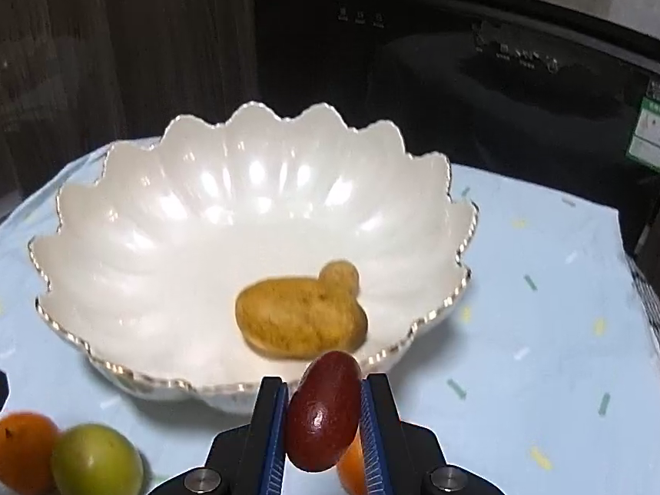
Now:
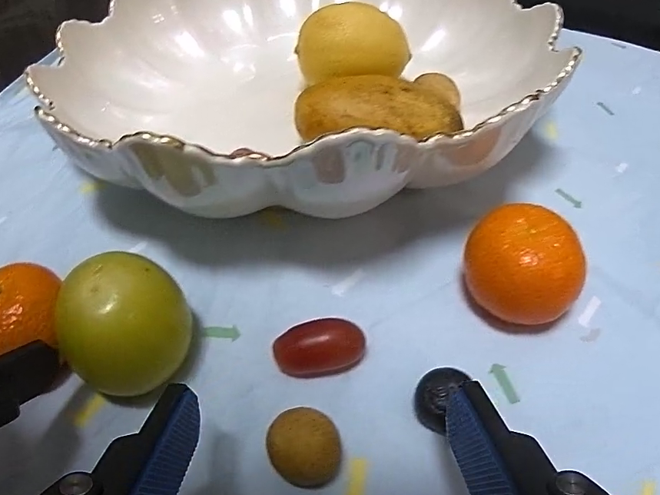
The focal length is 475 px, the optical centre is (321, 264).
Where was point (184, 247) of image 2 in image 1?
[146, 406]
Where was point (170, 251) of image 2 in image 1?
[135, 409]
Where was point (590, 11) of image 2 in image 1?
[558, 149]
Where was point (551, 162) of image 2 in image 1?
[454, 349]
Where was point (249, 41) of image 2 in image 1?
[223, 204]
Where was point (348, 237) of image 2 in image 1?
hidden
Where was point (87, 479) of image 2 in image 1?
on the gripper
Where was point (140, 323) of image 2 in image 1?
[106, 478]
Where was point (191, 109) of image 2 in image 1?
[165, 273]
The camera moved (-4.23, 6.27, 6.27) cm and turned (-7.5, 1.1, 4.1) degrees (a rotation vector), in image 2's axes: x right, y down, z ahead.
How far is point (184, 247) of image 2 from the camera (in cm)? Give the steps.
Same point in image 1: (146, 406)
Lens distortion: too large to triangulate
Depth by eye: about 19.7 cm
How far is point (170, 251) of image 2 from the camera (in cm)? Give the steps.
Same point in image 1: (135, 409)
Lens distortion: too large to triangulate
Depth by eye: about 19.6 cm
